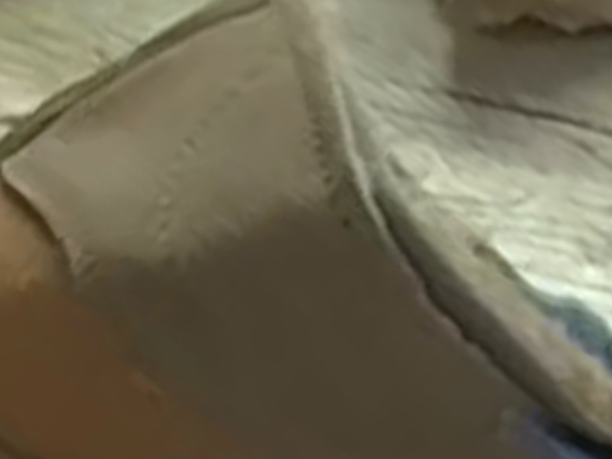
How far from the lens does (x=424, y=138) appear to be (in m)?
0.689

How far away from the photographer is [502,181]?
26.53 inches

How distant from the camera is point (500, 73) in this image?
713 mm

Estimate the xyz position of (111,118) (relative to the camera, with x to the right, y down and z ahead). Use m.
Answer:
(-0.035, -0.020, 0.322)

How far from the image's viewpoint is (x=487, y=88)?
0.710m

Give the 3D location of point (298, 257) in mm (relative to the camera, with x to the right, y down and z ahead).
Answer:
(-1, 4, 283)

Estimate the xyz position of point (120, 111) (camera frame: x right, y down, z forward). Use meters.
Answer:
(-0.033, -0.021, 0.323)

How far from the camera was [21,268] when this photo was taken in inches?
11.88

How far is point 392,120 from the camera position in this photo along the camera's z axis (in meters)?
0.694

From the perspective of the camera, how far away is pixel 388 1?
2.410 ft

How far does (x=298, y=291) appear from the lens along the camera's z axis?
0.286 meters

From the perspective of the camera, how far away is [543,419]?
28.4cm

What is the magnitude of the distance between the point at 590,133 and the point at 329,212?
0.430m
